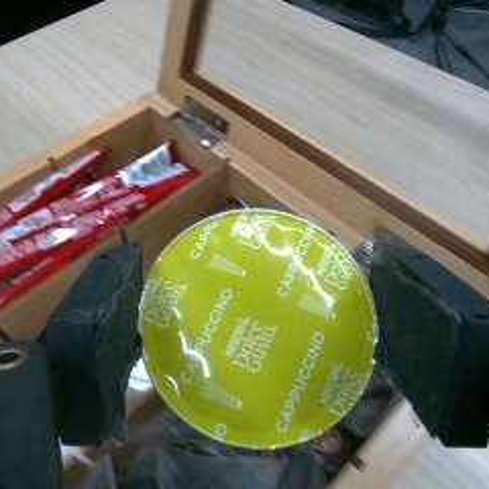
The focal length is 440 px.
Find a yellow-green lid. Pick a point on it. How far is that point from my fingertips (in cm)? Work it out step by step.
Where the fingertips would meet: pixel (252, 269), depth ≈ 11.2 cm
Yellow-green lid: pixel (257, 318), depth ≈ 8.3 cm
Forward = object depth - fingertip depth = 8.3 - 11.2 = -2.9 cm
Right of the fingertips ≈ -0.1 cm
Down from the fingertips ≈ 0.8 cm
Distance = √(forward² + right² + down²) = √((-2.9)² + (-0.1)² + 0.8²) = 3.0 cm
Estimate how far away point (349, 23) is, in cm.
157.5
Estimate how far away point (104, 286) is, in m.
0.078
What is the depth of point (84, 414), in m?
0.070
